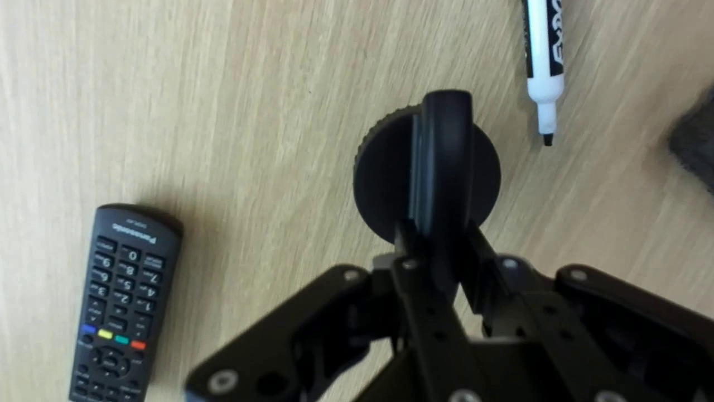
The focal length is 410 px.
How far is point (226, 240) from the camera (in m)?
0.270
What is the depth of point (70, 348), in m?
0.308
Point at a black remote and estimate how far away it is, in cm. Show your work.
Pixel: (137, 233)
Edges: (82, 300), (164, 312)
Apparent size = √((164 − 82)² + (312 − 300)²) = 83 px
Physical size ≈ 5.3 cm
Depth = focal length × physical size ÷ apparent size = 410 × 5.3 ÷ 83 = 26.2 cm
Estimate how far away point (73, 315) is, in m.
0.298
